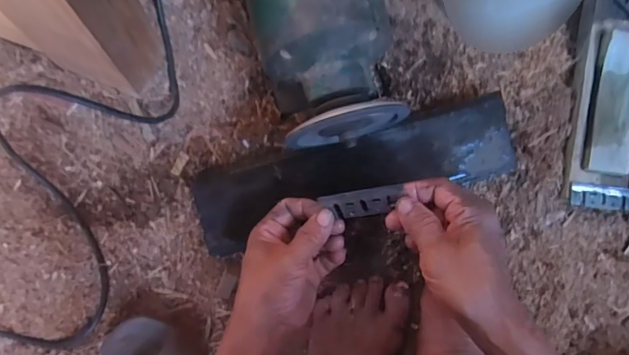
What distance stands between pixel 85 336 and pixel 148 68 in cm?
32.8

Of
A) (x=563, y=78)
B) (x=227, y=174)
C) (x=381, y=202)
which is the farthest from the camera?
(x=563, y=78)

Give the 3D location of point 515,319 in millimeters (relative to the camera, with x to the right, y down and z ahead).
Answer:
(148, 105, 322)

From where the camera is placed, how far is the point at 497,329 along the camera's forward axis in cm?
32.0

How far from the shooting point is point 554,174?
1.818ft

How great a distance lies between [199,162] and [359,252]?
0.220 metres

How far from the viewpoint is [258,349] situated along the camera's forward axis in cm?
38.7

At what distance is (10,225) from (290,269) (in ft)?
1.244

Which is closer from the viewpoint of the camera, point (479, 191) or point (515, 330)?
point (515, 330)

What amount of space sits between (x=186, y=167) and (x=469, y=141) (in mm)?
338

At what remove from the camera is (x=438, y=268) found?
1.117ft

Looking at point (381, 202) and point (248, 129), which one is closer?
point (381, 202)

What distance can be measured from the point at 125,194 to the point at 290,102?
226mm

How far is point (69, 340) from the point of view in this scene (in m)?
0.557

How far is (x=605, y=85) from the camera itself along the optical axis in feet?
1.800

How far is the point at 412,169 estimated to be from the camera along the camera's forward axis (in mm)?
532

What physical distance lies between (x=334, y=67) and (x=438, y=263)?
0.647 ft

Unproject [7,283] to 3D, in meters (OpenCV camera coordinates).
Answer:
(-0.364, 0.128, 0.563)

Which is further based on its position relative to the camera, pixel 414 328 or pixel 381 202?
pixel 414 328

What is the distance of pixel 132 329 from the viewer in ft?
1.757

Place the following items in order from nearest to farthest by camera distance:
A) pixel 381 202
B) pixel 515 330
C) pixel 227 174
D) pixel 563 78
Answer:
pixel 515 330 → pixel 381 202 → pixel 227 174 → pixel 563 78

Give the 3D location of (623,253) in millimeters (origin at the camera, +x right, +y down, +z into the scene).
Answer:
(396, 97, 556)

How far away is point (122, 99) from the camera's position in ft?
1.843
